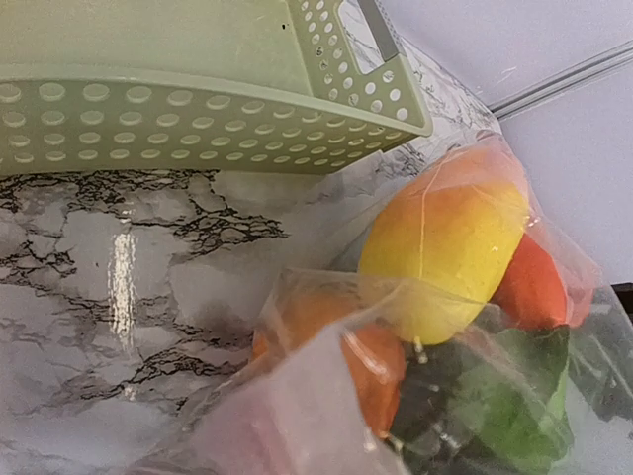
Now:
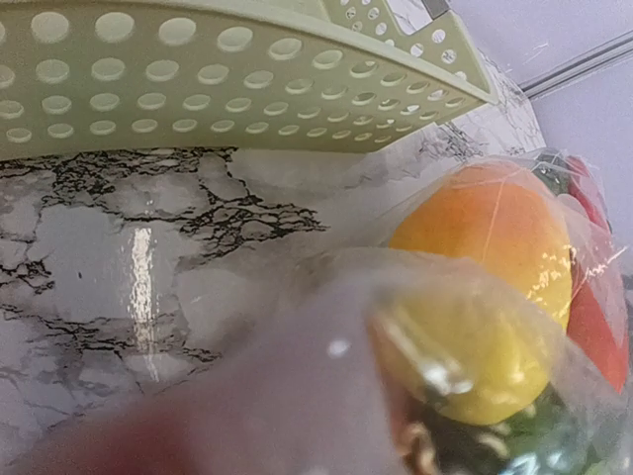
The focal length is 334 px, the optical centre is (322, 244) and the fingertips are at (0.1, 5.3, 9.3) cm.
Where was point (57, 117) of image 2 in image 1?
[88, 145]
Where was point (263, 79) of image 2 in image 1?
[238, 125]
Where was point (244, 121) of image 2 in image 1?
[225, 151]
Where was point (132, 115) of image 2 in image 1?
[142, 146]
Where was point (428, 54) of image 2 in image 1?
[378, 92]
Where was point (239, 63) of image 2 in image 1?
[221, 116]
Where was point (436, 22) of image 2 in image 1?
[387, 64]
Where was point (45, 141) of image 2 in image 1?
[74, 161]
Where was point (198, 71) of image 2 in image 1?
[193, 120]
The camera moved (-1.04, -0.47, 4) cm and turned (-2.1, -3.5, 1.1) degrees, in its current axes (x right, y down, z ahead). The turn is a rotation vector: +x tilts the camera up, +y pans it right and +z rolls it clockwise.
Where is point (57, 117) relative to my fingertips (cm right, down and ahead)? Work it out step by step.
Same point in image 1: (88, 145)
Lens distortion: too large to triangulate
Depth by eye ≈ 7.3 cm
Right of the camera ≈ -7.9 cm
Down from the camera ≈ -3.8 cm
From the fingertips = (right, down, depth) - fingertips = (-7.9, -3.8, 7.3) - (0.1, 5.3, 9.3) = (-8.0, -9.1, -2.0) cm
Would closing now pinch that exact spot? no
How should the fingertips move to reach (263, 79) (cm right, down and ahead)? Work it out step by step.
Same point in image 1: (238, 125)
Lens distortion: too large to triangulate
Depth by eye ≈ 9.1 cm
Right of the camera ≈ -1.8 cm
Down from the camera ≈ -5.0 cm
From the fingertips = (right, down, depth) - fingertips = (-1.8, -5.0, 9.1) - (0.1, 5.3, 9.3) = (-1.9, -10.3, -0.2) cm
Would closing now pinch that exact spot? no
